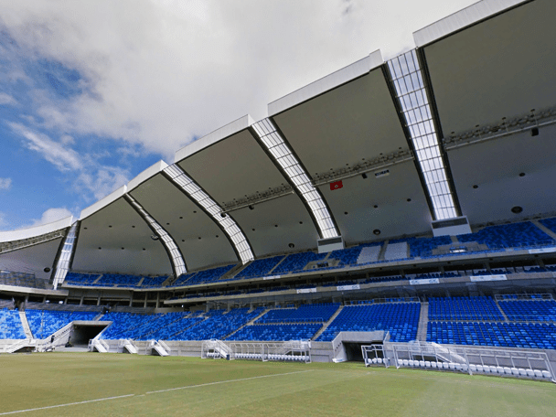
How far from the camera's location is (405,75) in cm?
1889

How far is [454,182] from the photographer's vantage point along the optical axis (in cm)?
2559

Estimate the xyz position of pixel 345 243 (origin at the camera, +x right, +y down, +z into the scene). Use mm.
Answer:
(8370, 4398, 34311)

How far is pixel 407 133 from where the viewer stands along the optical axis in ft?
72.7

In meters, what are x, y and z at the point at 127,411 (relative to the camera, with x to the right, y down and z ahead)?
(-2.73, 3.66, 4.88)

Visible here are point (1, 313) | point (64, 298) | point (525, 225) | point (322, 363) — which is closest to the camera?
point (322, 363)

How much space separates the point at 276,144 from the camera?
24610 millimetres

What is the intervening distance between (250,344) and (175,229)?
68.4 feet

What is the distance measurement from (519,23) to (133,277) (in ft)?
172

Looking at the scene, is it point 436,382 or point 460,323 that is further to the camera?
point 460,323

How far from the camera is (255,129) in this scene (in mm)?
23306

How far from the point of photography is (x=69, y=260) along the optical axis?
39823 millimetres

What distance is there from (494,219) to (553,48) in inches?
659

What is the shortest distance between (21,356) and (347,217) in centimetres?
3243

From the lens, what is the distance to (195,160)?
26.5 m

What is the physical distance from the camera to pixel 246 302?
3555cm

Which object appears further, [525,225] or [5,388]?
[525,225]

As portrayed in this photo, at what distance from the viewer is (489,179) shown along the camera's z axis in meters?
24.8

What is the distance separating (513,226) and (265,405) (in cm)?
3116

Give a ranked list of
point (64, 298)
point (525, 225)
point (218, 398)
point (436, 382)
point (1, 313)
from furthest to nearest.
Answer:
point (64, 298) > point (1, 313) > point (525, 225) > point (436, 382) > point (218, 398)

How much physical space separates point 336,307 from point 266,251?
14278mm

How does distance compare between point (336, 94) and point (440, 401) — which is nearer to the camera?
point (440, 401)

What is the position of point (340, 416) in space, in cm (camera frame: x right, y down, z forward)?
(113, 376, 495)
